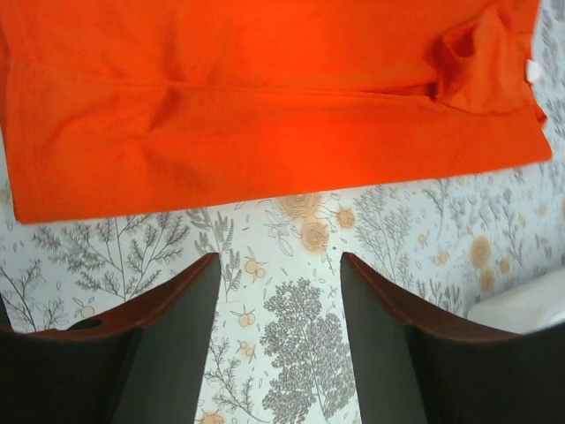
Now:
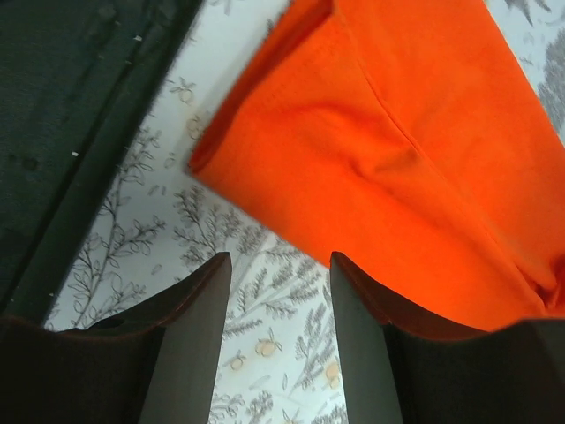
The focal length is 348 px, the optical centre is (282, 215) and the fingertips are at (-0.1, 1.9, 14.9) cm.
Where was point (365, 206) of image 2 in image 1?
[169, 152]
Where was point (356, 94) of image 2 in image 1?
[80, 98]
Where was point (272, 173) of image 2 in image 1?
[73, 187]
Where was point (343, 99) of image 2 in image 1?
[75, 108]
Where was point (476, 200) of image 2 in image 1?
[276, 73]
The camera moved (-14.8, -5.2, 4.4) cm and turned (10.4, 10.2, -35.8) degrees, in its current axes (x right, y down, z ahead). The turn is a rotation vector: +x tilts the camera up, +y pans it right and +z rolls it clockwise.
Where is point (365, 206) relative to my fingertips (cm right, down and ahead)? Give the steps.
In image 1: (169, 152)
Lens distortion: small
Without the rotation = (169, 152) rotated by (-10.4, -10.2, 35.8) degrees = (147, 135)
Parallax in x = 147 - 365 = -218 px
Pixels from centre = 147 - 282 = -135 px
Depth = (focal length · move right - pixels from centre · move ahead) / parallax = (348 · (-14.8) - (-135) · 4.4) / (-218) = (-5150.4 - (-594)) / (-218) = -4556.4 / (-218) = 20.9 cm
Right of the camera = (x - centre x) · depth / focal length = (365 - 282) · 20.9 / 348 = 5.0 cm
Down from the camera = (y - centre y) · depth / focal length = (206 - 215) · 20.9 / 348 = -0.5 cm
From the fingertips = (right, down, depth) - fingertips = (5.0, -0.5, 20.9) - (-0.1, 1.9, 14.9) = (5.1, -2.4, 6.0) cm
Between the fingers? no
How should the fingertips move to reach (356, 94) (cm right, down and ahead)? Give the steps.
In image 1: (80, 98)
Lens distortion: small
Without the rotation = (80, 98) rotated by (-10.4, -10.2, 35.8) degrees = (107, 38)
Parallax in x = 107 - 356 = -249 px
Pixels from centre = 107 - 282 = -175 px
Depth = (focal length · move right - pixels from centre · move ahead) / parallax = (348 · (-14.8) - (-175) · 4.4) / (-249) = (-5150.4 - (-770)) / (-249) = -4380.4 / (-249) = 17.6 cm
Right of the camera = (x - centre x) · depth / focal length = (356 - 282) · 17.6 / 348 = 3.7 cm
Down from the camera = (y - centre y) · depth / focal length = (94 - 215) · 17.6 / 348 = -6.1 cm
From the fingertips = (right, down, depth) - fingertips = (3.7, -6.1, 17.6) - (-0.1, 1.9, 14.9) = (3.8, -8.0, 2.7) cm
Between the fingers? no
